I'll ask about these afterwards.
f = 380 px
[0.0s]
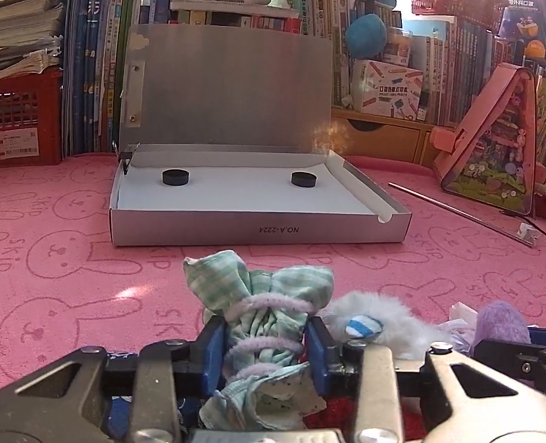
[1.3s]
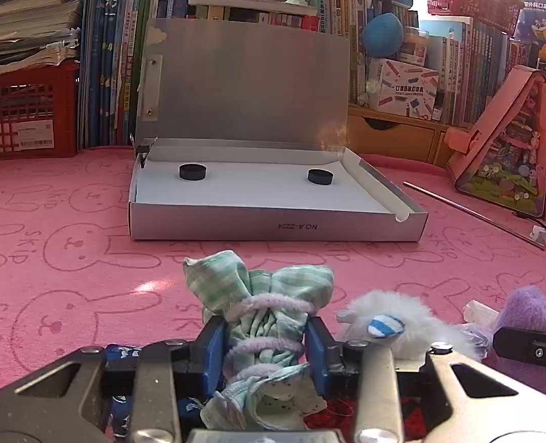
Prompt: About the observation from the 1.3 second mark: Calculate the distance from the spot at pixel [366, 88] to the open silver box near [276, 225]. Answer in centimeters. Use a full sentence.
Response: A string stretched from the spot at pixel [366, 88] to the open silver box near [276, 225] would measure 43.1cm.

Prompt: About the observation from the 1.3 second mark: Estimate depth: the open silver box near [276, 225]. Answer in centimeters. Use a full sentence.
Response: The distance from the camera to the open silver box near [276, 225] comes out to 33.9cm.

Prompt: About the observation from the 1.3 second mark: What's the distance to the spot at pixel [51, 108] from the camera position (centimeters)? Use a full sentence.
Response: The estimated depth of the spot at pixel [51, 108] from the camera is 46.3cm.

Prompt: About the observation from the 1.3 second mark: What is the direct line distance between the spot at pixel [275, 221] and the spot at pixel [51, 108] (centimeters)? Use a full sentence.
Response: The distance from the spot at pixel [275, 221] to the spot at pixel [51, 108] is 37.9cm.

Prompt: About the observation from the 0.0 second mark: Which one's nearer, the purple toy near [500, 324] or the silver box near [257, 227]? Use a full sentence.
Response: When the purple toy near [500, 324] and the silver box near [257, 227] are compared by distance to the camera, the closer is the purple toy.

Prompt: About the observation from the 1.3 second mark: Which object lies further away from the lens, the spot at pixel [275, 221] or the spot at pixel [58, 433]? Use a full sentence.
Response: Comparing the spot at pixel [58, 433] and the spot at pixel [275, 221], the more distant object is the spot at pixel [275, 221].

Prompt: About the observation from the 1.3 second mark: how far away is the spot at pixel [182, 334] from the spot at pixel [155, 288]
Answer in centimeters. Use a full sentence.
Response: The estimated distance from the spot at pixel [182, 334] to the spot at pixel [155, 288] is 5.2cm.

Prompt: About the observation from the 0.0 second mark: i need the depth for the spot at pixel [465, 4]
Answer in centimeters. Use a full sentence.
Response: Seen from the camera, the spot at pixel [465, 4] lies at a depth of 61.6cm.

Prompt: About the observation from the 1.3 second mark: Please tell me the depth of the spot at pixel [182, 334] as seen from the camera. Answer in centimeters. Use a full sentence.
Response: Seen from the camera, the spot at pixel [182, 334] lies at a depth of 22.7cm.

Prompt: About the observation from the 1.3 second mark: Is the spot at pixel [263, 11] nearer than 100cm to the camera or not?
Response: Yes

